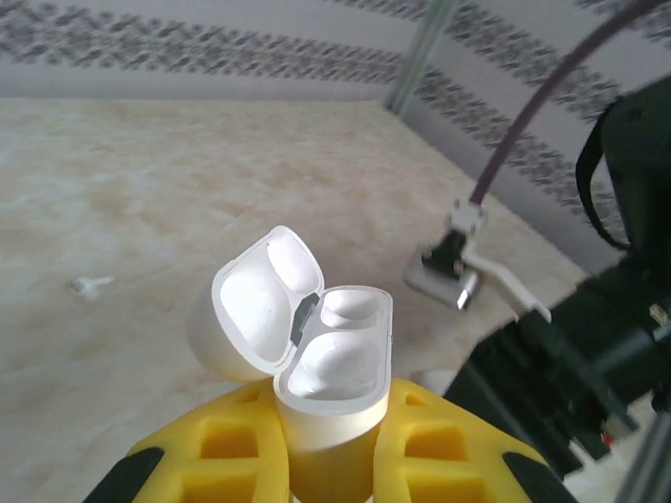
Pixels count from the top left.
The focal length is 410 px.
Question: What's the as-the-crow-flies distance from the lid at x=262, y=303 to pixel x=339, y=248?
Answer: 41.1 cm

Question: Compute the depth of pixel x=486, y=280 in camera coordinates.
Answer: 22.1 cm

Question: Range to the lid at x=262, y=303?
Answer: 8.4 cm

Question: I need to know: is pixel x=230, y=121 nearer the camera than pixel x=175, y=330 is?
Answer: Nope

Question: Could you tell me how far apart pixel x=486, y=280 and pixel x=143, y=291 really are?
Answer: 28.3 cm

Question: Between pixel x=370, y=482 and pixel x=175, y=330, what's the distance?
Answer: 30.1 cm

